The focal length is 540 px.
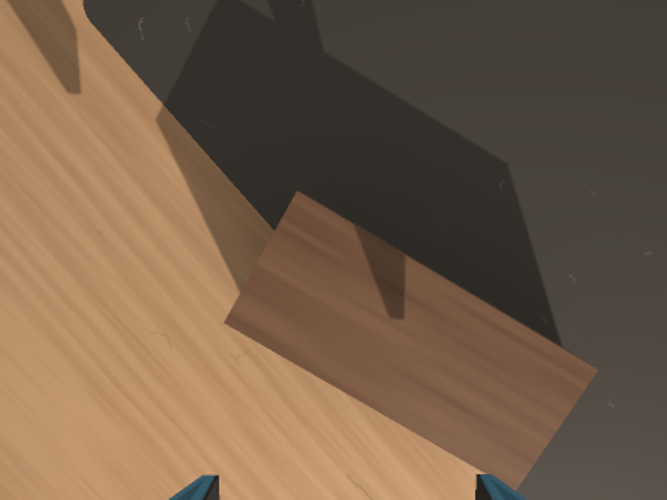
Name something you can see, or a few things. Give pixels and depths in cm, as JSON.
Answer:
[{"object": "block", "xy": [408, 342], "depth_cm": 14.9}]

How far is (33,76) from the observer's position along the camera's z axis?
0.600 feet

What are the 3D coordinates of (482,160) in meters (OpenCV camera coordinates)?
(0.047, -0.028, 0.174)

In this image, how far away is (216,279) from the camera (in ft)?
0.597

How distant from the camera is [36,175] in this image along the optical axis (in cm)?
18.4

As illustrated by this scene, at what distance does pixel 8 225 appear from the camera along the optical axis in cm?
18.6

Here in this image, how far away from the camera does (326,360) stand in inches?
5.95

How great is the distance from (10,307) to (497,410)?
16.2cm

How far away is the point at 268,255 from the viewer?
0.495 feet

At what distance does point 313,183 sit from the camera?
0.178 meters

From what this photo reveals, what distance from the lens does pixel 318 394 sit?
181 mm

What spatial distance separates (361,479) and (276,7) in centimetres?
15.6

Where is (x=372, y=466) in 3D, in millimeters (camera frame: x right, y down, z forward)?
(14, 75, 181)
